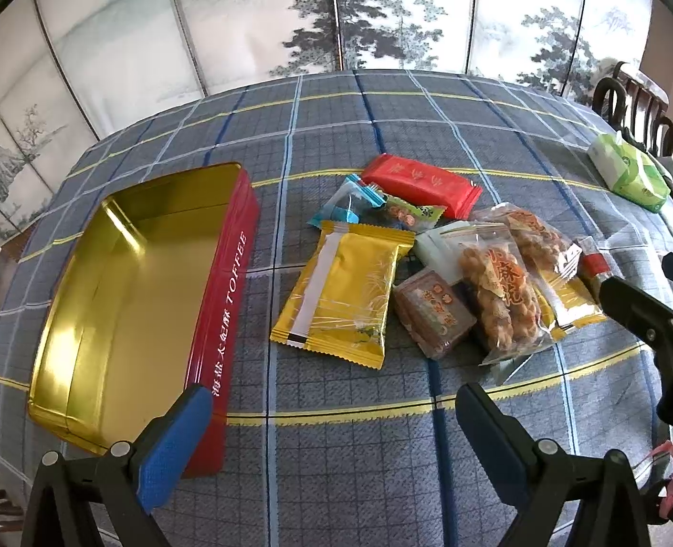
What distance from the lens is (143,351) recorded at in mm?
192

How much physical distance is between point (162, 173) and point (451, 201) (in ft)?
1.147

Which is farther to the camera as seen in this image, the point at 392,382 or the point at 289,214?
the point at 289,214

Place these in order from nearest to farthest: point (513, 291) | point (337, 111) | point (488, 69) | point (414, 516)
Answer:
point (414, 516)
point (513, 291)
point (337, 111)
point (488, 69)

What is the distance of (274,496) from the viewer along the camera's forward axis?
132 millimetres

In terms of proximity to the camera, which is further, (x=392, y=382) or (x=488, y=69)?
(x=488, y=69)

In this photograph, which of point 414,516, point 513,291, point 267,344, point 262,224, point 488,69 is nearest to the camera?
point 414,516

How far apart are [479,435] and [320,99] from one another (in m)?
0.461

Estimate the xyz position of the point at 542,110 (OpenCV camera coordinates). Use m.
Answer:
(0.389, -0.324, 0.396)

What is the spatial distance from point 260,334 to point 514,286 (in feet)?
0.556

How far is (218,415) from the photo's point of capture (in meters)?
0.151

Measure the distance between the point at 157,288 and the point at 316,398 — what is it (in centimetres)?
16.9

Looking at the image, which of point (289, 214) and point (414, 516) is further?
point (289, 214)

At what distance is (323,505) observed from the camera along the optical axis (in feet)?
0.418

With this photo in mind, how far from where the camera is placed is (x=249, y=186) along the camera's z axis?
9.18 inches

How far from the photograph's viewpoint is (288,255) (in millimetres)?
229

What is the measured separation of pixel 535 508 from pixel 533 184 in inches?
12.91

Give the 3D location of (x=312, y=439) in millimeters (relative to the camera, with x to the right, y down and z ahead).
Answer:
(-14, 97, 152)

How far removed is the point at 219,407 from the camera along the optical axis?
0.154m

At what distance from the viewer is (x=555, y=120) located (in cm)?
37.4

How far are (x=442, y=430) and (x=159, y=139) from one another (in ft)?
1.796

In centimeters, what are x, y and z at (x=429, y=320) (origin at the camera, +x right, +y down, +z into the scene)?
(5.5, 2.7, 16.6)

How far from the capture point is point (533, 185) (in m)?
0.264
